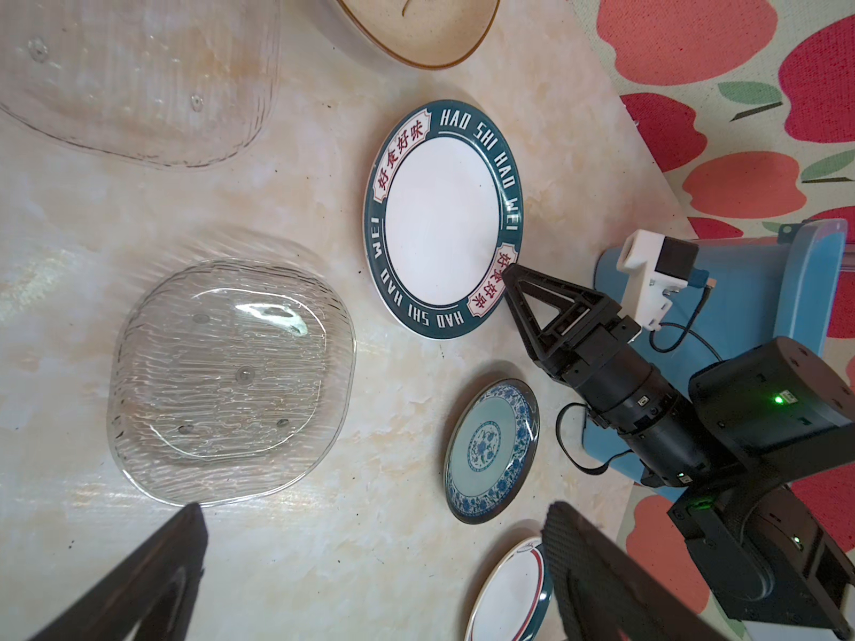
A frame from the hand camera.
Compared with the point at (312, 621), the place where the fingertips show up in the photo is higher.
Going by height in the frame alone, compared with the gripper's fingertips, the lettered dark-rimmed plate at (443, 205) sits higher.
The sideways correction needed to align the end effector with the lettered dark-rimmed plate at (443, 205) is 6.2 centimeters to the right.
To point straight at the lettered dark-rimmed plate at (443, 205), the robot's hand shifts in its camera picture up.
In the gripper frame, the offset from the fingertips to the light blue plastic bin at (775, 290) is 37.0 centimeters to the right, 4.2 centimeters down and 23.8 centimeters forward.
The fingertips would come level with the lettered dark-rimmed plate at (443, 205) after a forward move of 25.6 centimeters.
